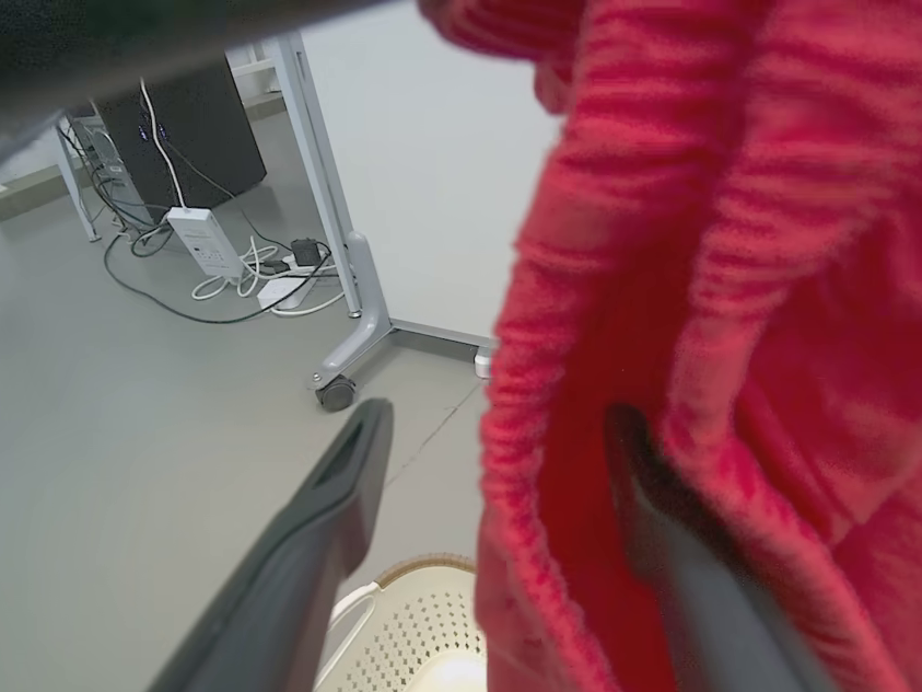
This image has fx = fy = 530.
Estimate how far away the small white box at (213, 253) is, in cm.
118.0
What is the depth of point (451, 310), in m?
0.888
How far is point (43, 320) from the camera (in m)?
1.303
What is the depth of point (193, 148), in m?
1.768
